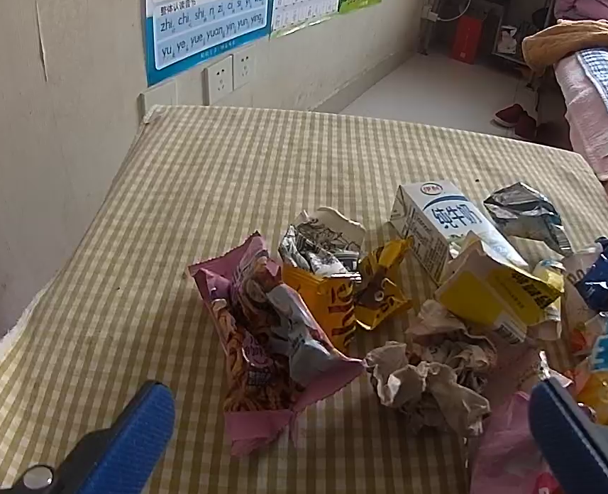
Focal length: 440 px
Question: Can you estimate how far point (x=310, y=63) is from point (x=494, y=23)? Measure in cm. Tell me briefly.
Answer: The 3D distance between point (x=494, y=23) and point (x=310, y=63) comes to 158.3 cm.

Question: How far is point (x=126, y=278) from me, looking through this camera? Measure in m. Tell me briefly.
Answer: Point (x=126, y=278) appears at a camera distance of 0.298 m.

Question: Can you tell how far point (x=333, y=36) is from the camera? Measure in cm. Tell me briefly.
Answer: Relative to the camera, point (x=333, y=36) sits at a depth of 126.2 cm.

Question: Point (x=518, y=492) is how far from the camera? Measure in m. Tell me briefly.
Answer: The estimated depth of point (x=518, y=492) from the camera is 0.159 m.

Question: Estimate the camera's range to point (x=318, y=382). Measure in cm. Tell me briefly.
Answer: The camera sees point (x=318, y=382) at a depth of 19.5 cm.

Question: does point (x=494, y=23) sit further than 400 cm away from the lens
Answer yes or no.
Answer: no

